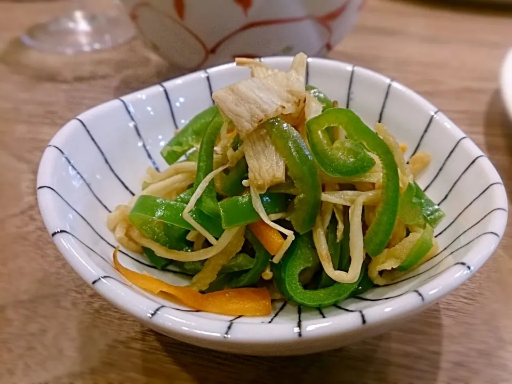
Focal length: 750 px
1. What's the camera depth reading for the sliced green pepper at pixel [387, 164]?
19.4 cm or so.
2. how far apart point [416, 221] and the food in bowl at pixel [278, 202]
approx 3.8 cm
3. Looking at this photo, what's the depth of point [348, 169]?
Somewhere near 19.7 cm.
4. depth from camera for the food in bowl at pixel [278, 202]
I'd say 20.3 cm.
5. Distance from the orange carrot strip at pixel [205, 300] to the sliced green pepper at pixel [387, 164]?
Looks like 5.9 cm.
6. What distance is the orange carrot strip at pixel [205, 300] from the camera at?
It's about 19.3 cm away.
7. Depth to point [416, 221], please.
I'd say 20.2 cm.
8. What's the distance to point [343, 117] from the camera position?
Maybe 19.9 cm.
